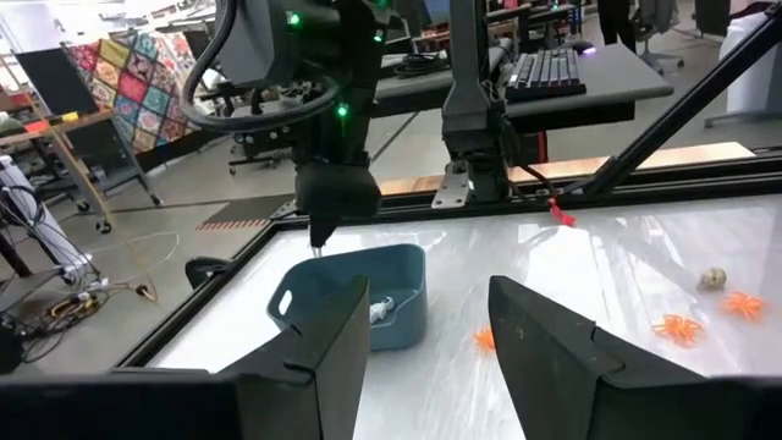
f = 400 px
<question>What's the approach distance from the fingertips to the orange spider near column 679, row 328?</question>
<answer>17.2 centimeters more.</answer>
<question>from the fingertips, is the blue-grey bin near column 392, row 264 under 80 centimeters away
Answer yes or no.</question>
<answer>Yes.</answer>
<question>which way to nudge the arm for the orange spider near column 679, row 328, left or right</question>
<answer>Should be right.</answer>
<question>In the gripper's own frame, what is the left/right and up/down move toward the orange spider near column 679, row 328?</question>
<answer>The sideways and vertical offset from the gripper's axis to the orange spider near column 679, row 328 is 21.9 centimeters right and 13.2 centimeters down.</answer>
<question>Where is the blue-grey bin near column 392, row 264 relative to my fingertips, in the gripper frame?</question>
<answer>The gripper should go 1.3 centimeters left, 13.4 centimeters down and 29.4 centimeters forward.</answer>
